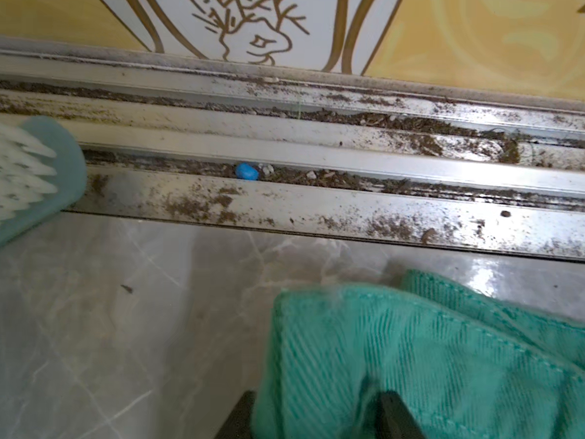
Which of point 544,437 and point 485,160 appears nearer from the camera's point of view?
point 544,437

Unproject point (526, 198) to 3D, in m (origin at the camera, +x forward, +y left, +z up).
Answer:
(0.154, -0.114, 0.009)

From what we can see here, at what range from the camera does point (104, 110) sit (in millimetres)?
170

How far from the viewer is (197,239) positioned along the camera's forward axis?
13.5 centimetres

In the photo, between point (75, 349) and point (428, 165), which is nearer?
point (75, 349)

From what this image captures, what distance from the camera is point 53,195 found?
0.135 meters

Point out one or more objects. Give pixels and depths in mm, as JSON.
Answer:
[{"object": "dirty aluminium rail", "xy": [344, 214], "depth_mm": 151}, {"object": "small blue blob", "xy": [247, 171], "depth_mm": 156}]

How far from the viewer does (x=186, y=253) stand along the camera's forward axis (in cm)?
13.4

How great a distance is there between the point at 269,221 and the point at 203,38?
90 mm

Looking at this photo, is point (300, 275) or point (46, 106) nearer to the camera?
point (300, 275)

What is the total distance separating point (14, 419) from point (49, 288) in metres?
0.046

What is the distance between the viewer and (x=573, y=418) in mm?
106

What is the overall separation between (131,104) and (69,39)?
0.043 m

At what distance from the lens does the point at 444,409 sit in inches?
4.16

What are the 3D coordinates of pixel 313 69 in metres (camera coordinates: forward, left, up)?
(0.172, -0.011, 0.073)

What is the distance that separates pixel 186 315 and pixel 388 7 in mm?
142

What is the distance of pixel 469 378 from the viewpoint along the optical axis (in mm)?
107

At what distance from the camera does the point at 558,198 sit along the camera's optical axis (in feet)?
0.510
